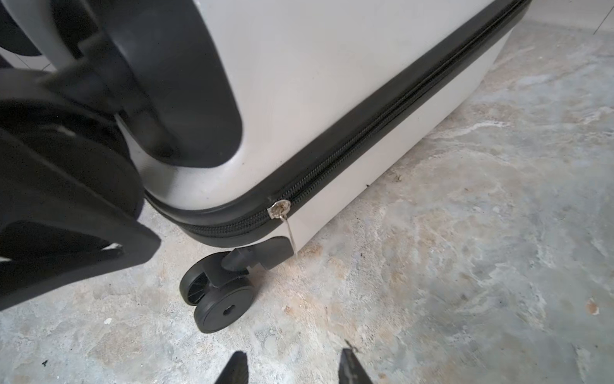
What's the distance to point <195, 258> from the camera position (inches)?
About 11.3in
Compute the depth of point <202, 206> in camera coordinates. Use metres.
About 0.132m
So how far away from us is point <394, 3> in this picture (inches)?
About 5.2in
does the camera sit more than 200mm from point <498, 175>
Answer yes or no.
Yes
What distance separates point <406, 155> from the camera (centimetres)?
About 31.3cm
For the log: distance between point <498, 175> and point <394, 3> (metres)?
About 0.227m
